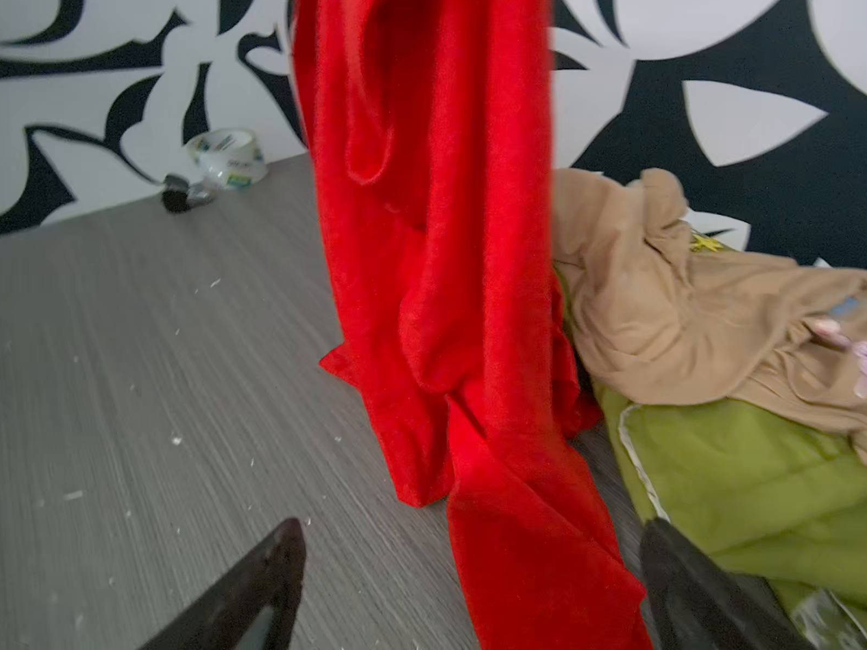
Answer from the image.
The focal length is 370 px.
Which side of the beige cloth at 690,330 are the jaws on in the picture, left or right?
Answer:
Left
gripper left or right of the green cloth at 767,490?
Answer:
Left
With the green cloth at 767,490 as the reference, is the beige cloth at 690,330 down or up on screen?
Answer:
Up
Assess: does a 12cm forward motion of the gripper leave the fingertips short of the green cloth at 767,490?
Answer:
No
